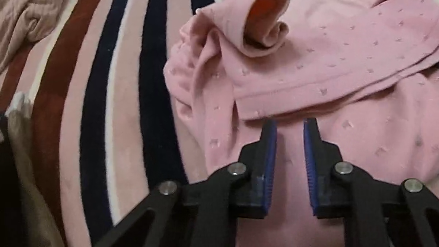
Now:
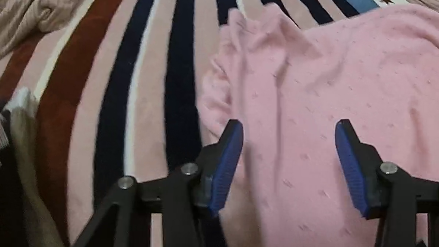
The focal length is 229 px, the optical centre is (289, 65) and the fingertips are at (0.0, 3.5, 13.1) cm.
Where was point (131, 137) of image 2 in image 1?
[110, 115]
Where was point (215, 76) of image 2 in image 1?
[183, 43]
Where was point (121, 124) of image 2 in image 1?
[102, 105]
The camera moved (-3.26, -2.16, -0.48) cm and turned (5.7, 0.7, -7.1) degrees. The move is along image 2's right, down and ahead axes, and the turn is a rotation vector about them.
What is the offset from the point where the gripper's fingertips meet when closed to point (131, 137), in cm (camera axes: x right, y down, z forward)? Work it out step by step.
Match in image 1: (110, 115)
Lens distortion: too large to triangulate
Depth: about 15.4 cm
Right of the camera: about -13.5 cm
Down from the camera: about 6.1 cm
Offset = (right, down, depth) - fingertips = (-13.5, 6.1, 15.4) - (0.0, 3.5, 13.1) = (-13.5, 2.6, 2.3) cm
If I closed now, would that point be between the fingertips? no
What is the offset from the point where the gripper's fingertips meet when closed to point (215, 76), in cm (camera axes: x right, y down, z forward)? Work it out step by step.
Match in image 1: (183, 43)
Lens distortion: too large to triangulate
Depth: about 19.3 cm
Right of the camera: about -6.5 cm
Down from the camera: about 0.9 cm
Offset = (right, down, depth) - fingertips = (-6.5, 0.9, 19.3) - (0.0, 3.5, 13.1) = (-6.5, -2.6, 6.2) cm
If I closed now, would that point be between the fingertips? no
